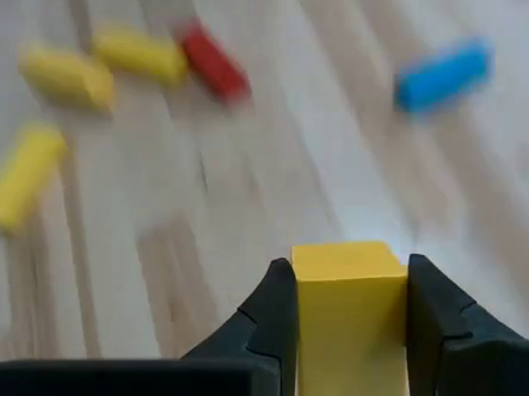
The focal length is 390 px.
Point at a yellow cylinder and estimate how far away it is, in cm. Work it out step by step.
Position in the image: (66, 75)
Opposite edges: (20, 67), (114, 88)
Apparent size = √((114 − 20)² + (88 − 67)²) = 96 px
Real size ≈ 6.9 cm
Depth = focal length × real size / apparent size = 390 × 6.9 / 96 = 28.0 cm
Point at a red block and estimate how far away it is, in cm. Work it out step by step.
Position in the image: (222, 75)
Opposite edges: (200, 75), (224, 54)
Apparent size = √((224 − 200)² + (75 − 54)²) = 32 px
Real size ≈ 2.6 cm
Depth = focal length × real size / apparent size = 390 × 2.6 / 32 = 31.7 cm
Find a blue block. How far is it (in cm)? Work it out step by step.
Position in the image: (441, 76)
Opposite edges: (433, 57), (453, 96)
Apparent size = √((453 − 433)² + (96 − 57)²) = 44 px
Real size ≈ 3.5 cm
Depth = focal length × real size / apparent size = 390 × 3.5 / 44 = 31.0 cm
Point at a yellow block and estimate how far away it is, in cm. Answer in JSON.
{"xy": [350, 273], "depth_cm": 9.8}
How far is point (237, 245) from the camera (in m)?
0.261
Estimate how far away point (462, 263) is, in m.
0.253
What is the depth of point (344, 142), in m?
0.289
